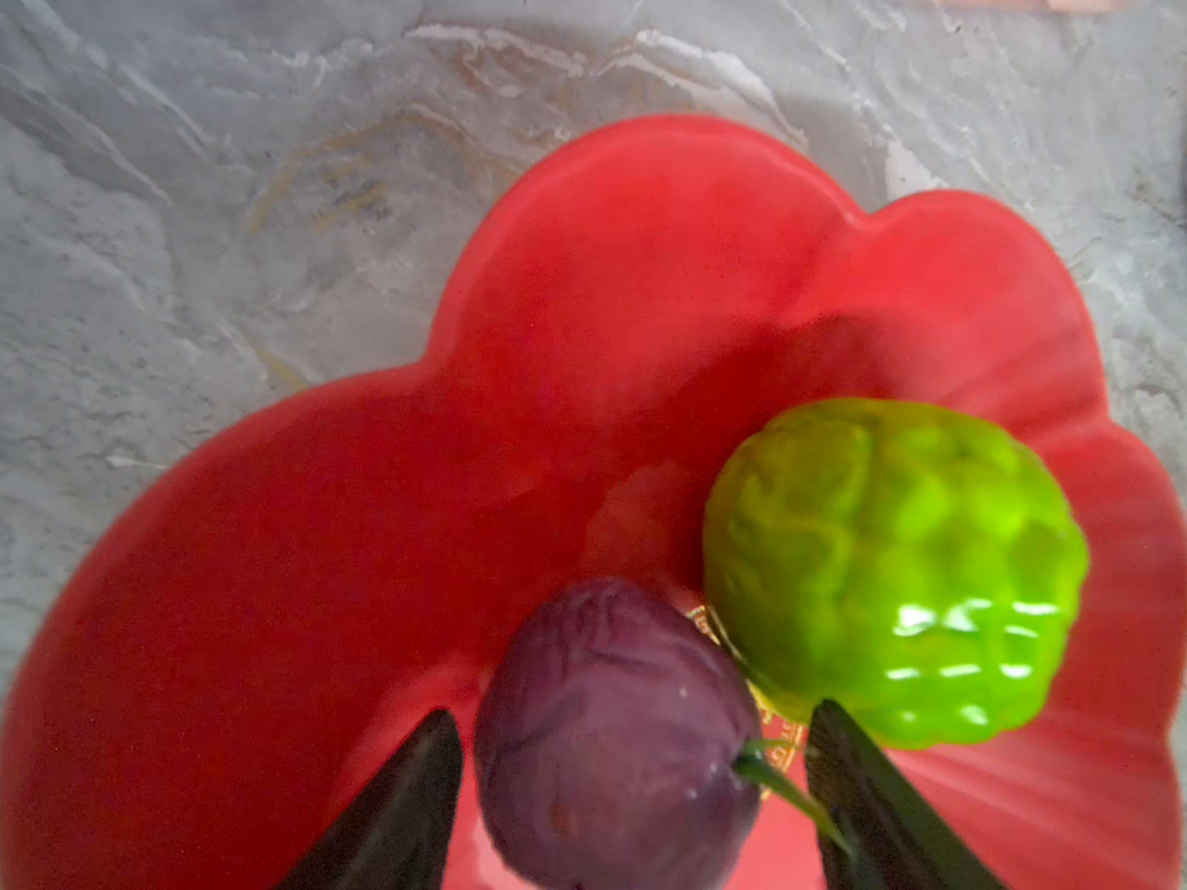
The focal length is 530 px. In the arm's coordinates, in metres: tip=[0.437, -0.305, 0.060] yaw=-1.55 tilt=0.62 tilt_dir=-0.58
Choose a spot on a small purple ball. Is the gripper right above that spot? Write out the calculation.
Small purple ball: pixel (610, 739)
Going straight down, the gripper lands at: (627, 739)
Error right in the picture: about -0.006 m
Error up in the picture: about 0.006 m
Picture right, in the arm's axes = (cos(yaw), sin(yaw)) = (cos(-1.55), sin(-1.55)) = (0.021, -1.000)
Picture up, in the arm's axes = (-sin(yaw), cos(yaw)) = (1.000, 0.021)
Move = error right * picture right + error up * picture up = -0.006 * (0.021, -1.000) + 0.006 * (1.000, 0.021) = (0.006, 0.006) m
Goal = tip + move = (0.437, -0.305) + (0.006, 0.006) = (0.443, -0.299) m
Length of the move = sqrt(0.006^2 + 0.006^2) = 0.008 m
Lined up (within 0.02 m)? 0.008 < 0.02, so yes
